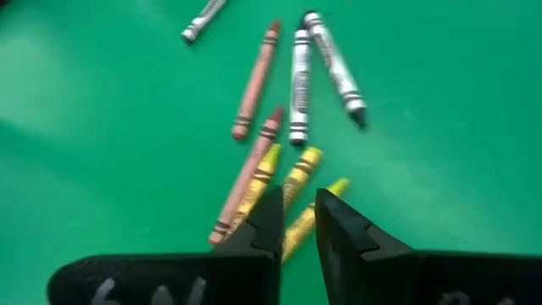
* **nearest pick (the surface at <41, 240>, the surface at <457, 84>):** The surface at <457, 84>
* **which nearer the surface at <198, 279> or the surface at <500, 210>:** The surface at <198, 279>
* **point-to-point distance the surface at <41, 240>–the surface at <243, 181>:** 167 millimetres
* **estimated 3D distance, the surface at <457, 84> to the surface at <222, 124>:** 139 millimetres
